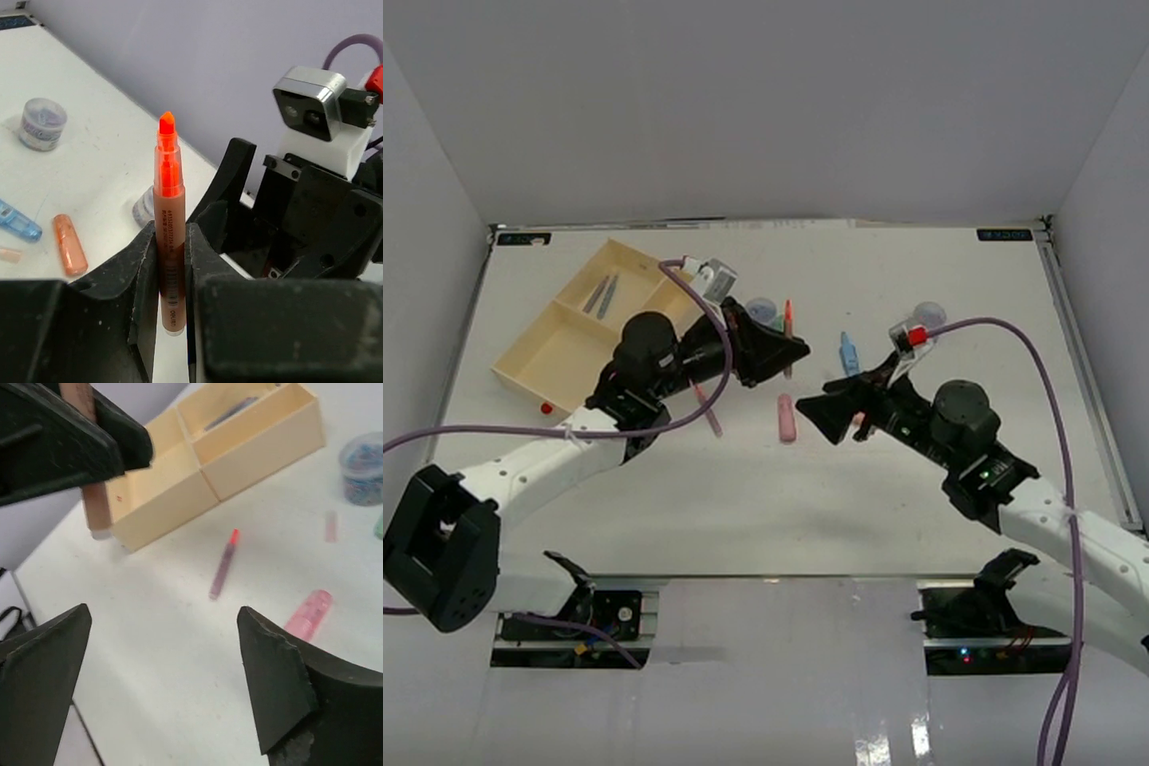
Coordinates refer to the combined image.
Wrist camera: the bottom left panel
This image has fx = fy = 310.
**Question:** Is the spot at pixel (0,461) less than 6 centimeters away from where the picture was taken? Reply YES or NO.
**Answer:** NO

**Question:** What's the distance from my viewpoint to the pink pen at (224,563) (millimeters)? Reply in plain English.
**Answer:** Measured from the camera, the pink pen at (224,563) is 414 millimeters away.

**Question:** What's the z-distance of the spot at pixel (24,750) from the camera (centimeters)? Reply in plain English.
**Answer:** Seen from the camera, the spot at pixel (24,750) lies at a depth of 8.4 centimeters.

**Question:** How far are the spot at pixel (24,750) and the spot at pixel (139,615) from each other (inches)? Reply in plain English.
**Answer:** The spot at pixel (24,750) and the spot at pixel (139,615) sit about 14.1 inches from each other.

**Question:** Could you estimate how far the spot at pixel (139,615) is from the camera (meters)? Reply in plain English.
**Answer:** Looking through the camera, the spot at pixel (139,615) is about 0.443 meters away.

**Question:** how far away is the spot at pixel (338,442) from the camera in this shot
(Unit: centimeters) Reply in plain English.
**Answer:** The distance from the camera to the spot at pixel (338,442) is 43.7 centimeters.

